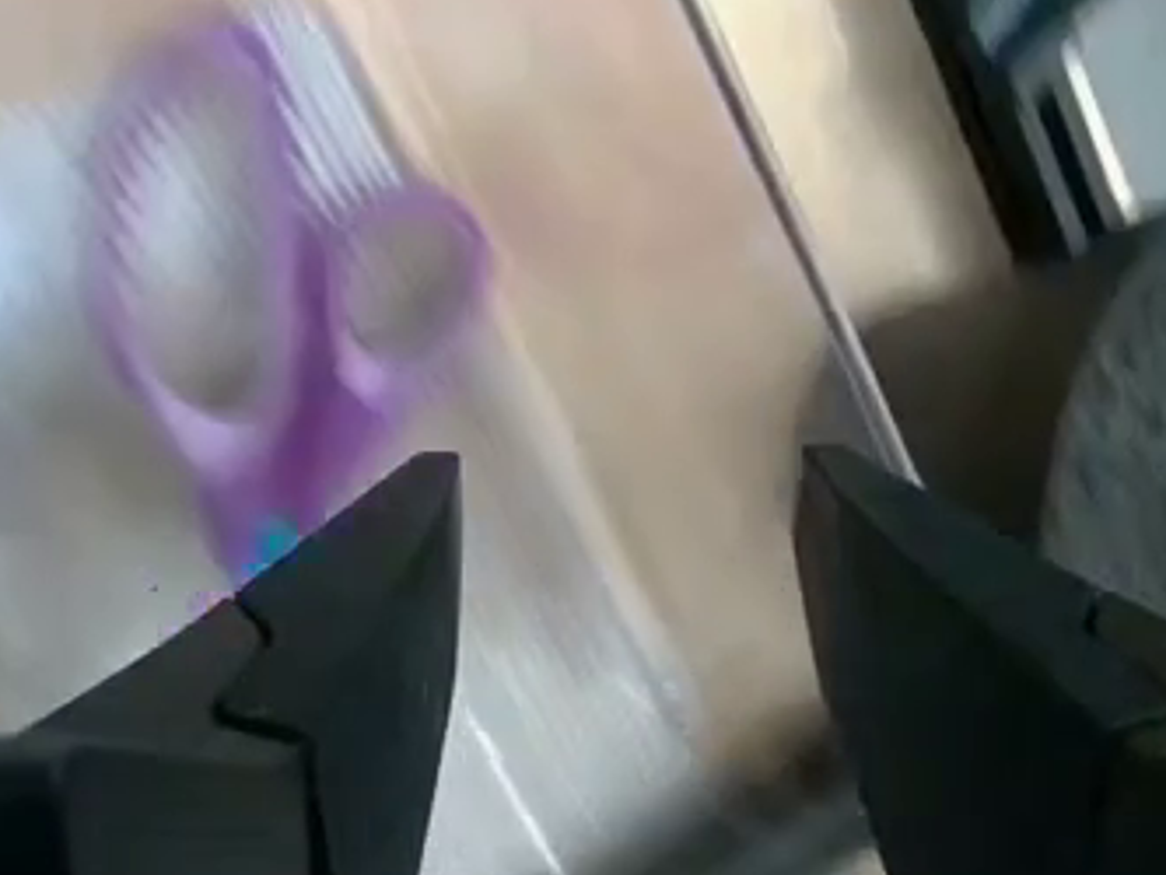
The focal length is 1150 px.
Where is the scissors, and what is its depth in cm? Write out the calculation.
Pixel: (274, 453)
Edge pixels: (87, 165), (394, 431)
Span in pixels = sqrt((394 - 87)**2 + (431 - 165)**2) = 406 px
True span ~ 7.9 cm
Depth = focal length * true span / span in pixels = 1150 * 7.9 / 406 = 22.4 cm
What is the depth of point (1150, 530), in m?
0.199
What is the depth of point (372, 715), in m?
0.072
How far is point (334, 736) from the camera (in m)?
0.065
